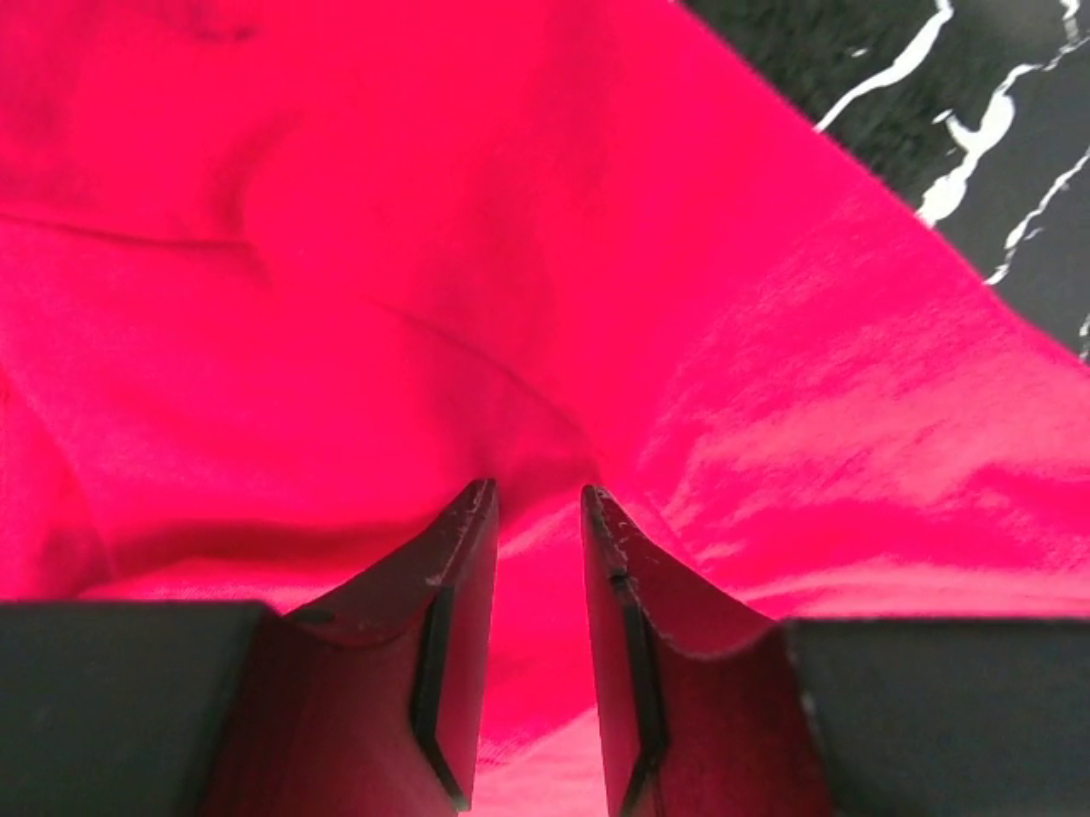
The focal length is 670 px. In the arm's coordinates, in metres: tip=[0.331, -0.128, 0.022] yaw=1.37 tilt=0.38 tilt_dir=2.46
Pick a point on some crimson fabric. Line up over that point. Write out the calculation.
Crimson fabric: at (346, 259)
Spot straight below the gripper: (536, 491)
Gap right in the picture ≈ -0.035 m
Gap up in the picture ≈ 0.054 m
Picture right, in the arm's axes = (cos(yaw), sin(yaw)) = (cos(1.37), sin(1.37)) = (0.199, 0.980)
Picture up, in the arm's axes = (-sin(yaw), cos(yaw)) = (-0.980, 0.199)
Move = gap right × picture right + gap up × picture up = -0.035 × (0.199, 0.980) + 0.054 × (-0.980, 0.199) = (-0.060, -0.024) m
New position = tip + move = (0.331, -0.128) + (-0.060, -0.024) = (0.271, -0.152) m
Length of the move = √((-0.060)² + (-0.024)²) = 0.065 m
Lined up before moving (within 0.02 m)? 0.065 ≥ 0.02, so no
